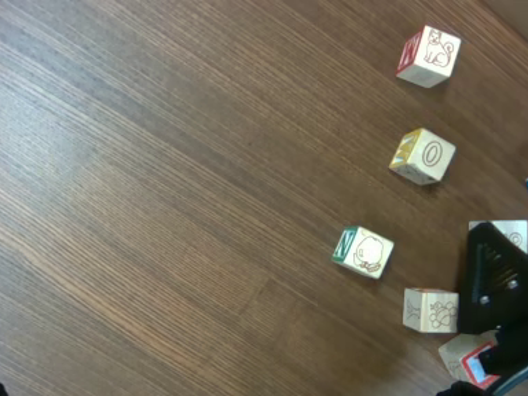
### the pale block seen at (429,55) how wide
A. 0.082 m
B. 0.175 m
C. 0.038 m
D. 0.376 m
C. 0.038 m

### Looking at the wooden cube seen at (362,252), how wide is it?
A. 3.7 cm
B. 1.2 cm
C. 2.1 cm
A. 3.7 cm

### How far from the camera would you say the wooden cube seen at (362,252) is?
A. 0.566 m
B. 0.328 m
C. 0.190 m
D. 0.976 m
B. 0.328 m

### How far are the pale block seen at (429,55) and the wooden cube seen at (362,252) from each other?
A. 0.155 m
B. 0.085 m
A. 0.155 m

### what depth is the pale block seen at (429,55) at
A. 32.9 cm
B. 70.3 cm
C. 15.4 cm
A. 32.9 cm

